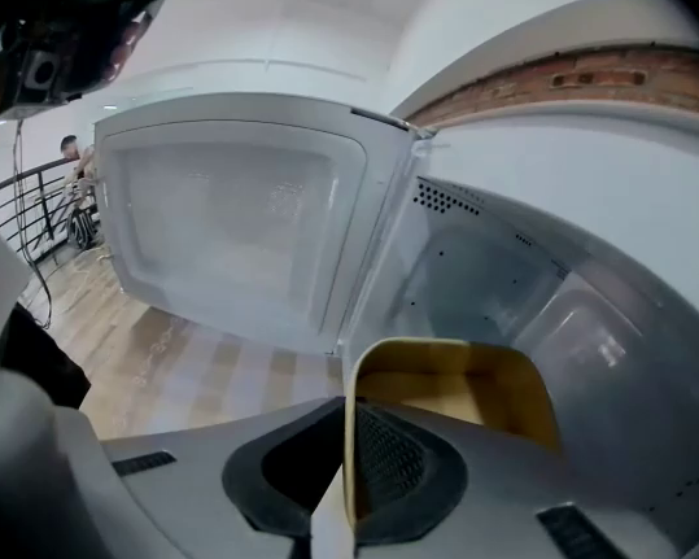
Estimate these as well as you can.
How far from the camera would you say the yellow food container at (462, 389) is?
about 4.9 inches
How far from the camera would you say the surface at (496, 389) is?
about 4.8 inches
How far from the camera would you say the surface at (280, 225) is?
about 8.1 inches
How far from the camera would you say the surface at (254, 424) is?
about 2.5 inches
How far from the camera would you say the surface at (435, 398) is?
about 4.8 inches
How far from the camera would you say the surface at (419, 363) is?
about 5.0 inches
